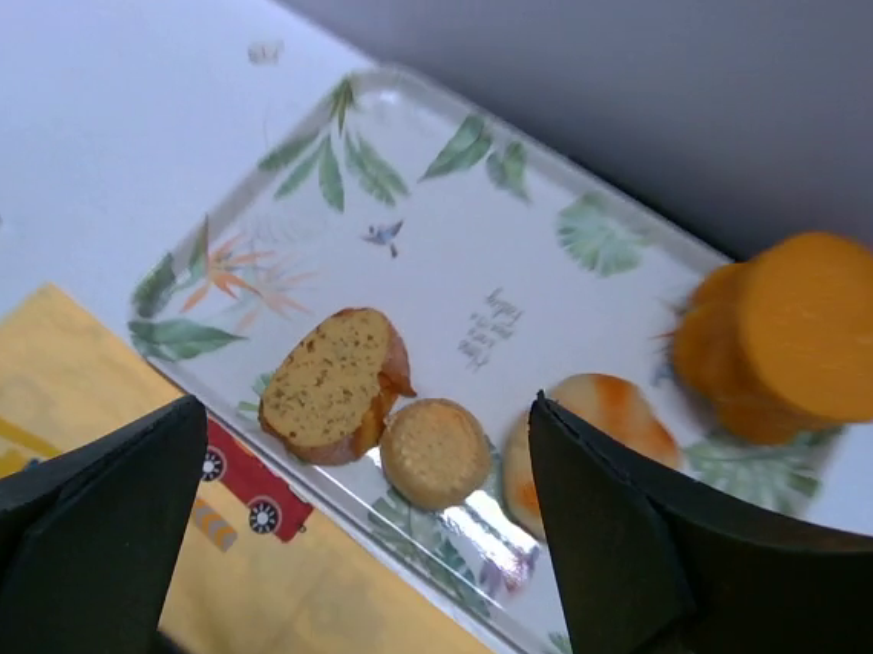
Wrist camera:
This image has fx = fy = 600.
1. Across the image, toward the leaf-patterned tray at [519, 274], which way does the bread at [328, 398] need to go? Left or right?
right
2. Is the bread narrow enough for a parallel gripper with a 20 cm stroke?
yes
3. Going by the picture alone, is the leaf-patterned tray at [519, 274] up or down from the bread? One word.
up
